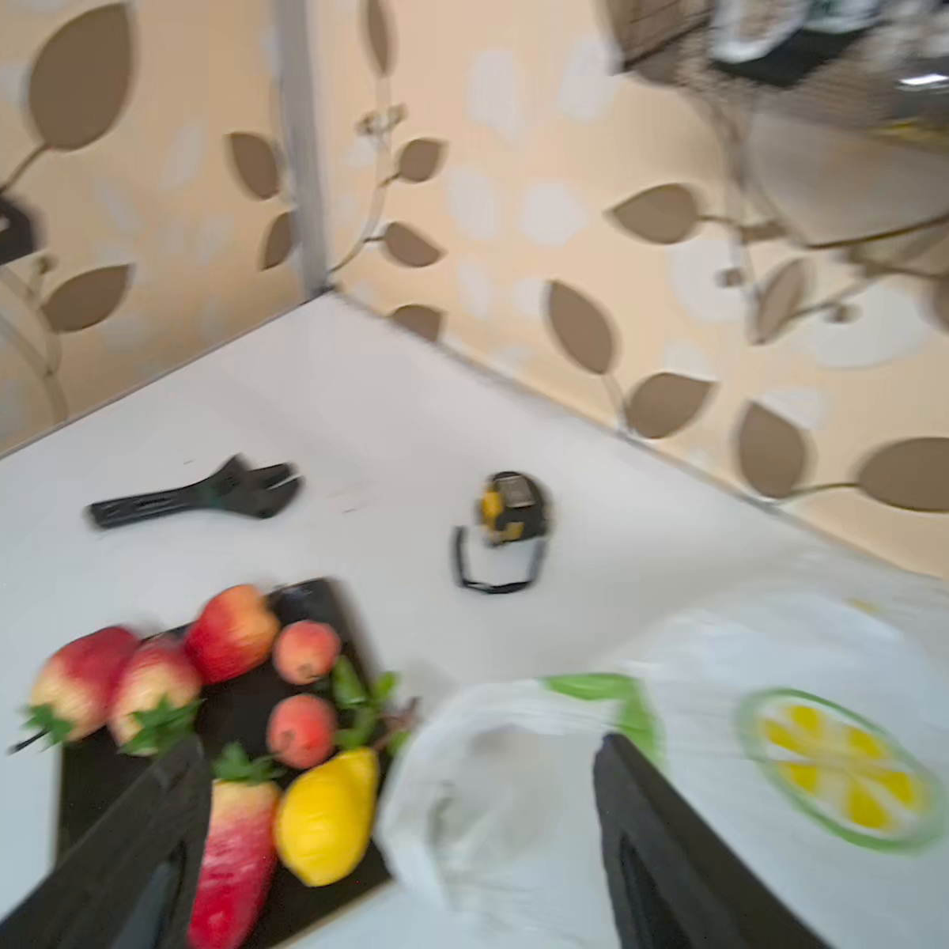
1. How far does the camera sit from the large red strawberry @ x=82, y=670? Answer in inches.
13.4 inches
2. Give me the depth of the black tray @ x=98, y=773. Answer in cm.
33.9 centimeters
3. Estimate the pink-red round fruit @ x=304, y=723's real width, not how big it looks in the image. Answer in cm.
4.2 centimeters
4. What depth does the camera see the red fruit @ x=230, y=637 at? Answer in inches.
14.5 inches
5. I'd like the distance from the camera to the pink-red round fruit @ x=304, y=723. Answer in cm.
33.7 centimeters
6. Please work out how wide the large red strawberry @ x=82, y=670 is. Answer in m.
0.048 meters
